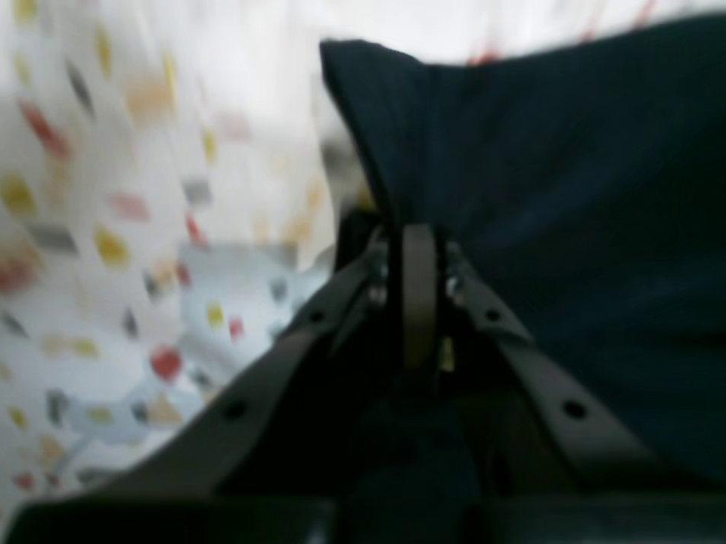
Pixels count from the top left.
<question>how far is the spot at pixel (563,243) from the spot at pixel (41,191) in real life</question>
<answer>19.8 centimeters</answer>
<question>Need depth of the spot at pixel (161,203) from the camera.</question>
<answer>16.5 centimeters</answer>
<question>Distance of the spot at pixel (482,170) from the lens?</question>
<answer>14.2 centimeters</answer>
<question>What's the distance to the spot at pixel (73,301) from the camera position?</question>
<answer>17.6 centimeters</answer>
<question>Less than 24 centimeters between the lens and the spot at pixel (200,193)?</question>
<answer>yes</answer>
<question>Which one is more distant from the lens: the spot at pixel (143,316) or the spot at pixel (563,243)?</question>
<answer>the spot at pixel (143,316)</answer>
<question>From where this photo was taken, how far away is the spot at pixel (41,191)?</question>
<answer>16.9 centimeters</answer>
